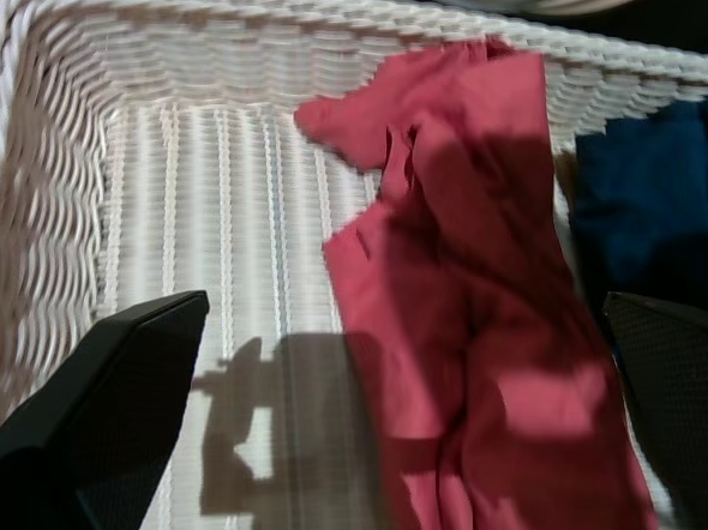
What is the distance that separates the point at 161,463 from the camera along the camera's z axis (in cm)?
8.6

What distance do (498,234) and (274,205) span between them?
0.325 ft

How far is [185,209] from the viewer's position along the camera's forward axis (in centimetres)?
20.1

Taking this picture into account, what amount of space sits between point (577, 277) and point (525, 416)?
0.10 meters

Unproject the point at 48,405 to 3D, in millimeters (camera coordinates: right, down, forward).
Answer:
(-43, 20, 66)

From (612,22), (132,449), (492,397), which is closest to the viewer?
(132,449)

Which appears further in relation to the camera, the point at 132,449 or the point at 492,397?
the point at 492,397

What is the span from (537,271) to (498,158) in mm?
50

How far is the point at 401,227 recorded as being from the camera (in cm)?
20.9

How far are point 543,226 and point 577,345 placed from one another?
0.05 metres

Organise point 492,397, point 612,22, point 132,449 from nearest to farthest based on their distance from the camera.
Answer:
point 132,449 → point 492,397 → point 612,22

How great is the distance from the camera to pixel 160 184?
0.20m

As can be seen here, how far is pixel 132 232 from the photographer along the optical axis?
0.19 metres

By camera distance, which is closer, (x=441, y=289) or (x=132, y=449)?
(x=132, y=449)

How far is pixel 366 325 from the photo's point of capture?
200mm

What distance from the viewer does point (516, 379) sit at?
179 mm

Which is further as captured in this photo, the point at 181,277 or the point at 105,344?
the point at 181,277

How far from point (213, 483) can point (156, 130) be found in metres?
0.15

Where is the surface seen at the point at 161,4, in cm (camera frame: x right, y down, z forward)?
(-7.3, -9.9, 17.6)

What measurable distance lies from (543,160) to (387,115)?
0.233 feet

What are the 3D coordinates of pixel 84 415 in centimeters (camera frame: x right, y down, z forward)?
(-3.9, 2.2, 6.7)

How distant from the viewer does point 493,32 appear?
0.677ft

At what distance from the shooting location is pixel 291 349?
199 millimetres
